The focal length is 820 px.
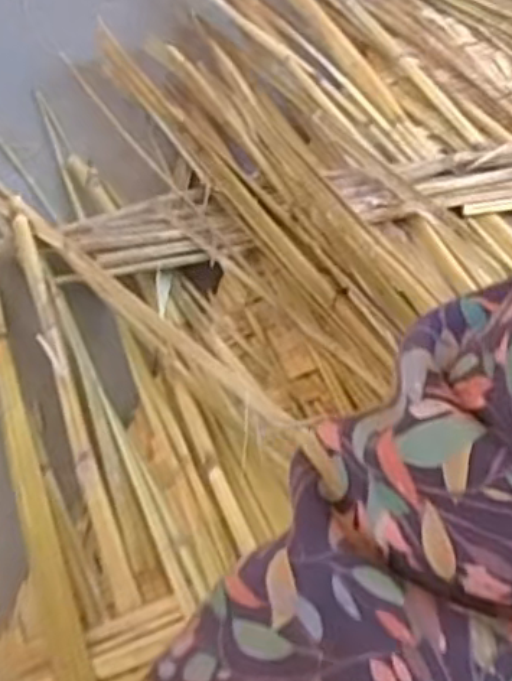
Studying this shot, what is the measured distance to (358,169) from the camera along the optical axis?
0.751 meters

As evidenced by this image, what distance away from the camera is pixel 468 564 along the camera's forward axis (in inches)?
8.31

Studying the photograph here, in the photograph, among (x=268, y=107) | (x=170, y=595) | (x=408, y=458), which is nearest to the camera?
(x=408, y=458)

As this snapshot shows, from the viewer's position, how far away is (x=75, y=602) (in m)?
0.517

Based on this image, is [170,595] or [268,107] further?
[268,107]

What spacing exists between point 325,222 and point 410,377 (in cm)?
46.9

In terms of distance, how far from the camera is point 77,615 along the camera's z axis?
511 millimetres

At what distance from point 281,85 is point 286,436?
0.479 meters

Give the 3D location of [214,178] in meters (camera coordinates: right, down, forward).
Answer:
(-0.037, -0.150, 0.756)

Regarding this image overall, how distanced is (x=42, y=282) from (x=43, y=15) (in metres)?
0.621

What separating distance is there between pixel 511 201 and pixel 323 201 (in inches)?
6.64

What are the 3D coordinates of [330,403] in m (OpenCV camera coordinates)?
(0.056, 0.045, 0.599)

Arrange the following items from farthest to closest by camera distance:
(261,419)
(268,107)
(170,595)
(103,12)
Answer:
(103,12) → (268,107) → (261,419) → (170,595)

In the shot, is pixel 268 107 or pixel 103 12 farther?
pixel 103 12

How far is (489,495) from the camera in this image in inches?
7.73

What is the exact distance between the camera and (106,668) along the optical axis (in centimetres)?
48.2

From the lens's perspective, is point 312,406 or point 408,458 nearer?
point 408,458

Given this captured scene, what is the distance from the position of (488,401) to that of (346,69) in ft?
2.442

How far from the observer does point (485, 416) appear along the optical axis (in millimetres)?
205

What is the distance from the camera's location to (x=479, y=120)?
0.809 m

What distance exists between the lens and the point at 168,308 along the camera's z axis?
69.7 centimetres

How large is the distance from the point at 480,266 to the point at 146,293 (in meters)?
0.285

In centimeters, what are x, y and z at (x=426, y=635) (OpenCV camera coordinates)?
(4.4, 7.5, 21.0)
